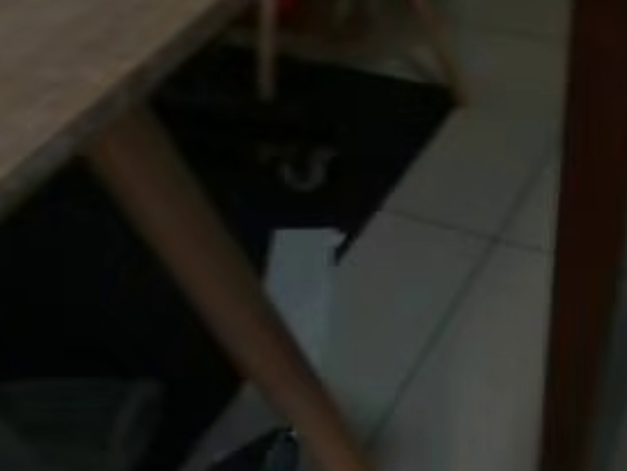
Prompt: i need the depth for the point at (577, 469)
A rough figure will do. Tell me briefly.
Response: Maybe 73 cm.

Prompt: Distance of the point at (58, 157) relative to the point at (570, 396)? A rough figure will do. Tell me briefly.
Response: I'd say 46 cm.

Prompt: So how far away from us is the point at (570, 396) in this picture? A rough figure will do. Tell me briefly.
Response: Maybe 68 cm.

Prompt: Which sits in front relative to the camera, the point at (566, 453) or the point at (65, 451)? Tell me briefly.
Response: The point at (566, 453).

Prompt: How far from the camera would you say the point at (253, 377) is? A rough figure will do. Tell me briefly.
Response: I'd estimate 69 cm.

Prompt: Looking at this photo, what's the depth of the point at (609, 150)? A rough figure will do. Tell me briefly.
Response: About 54 cm from the camera.

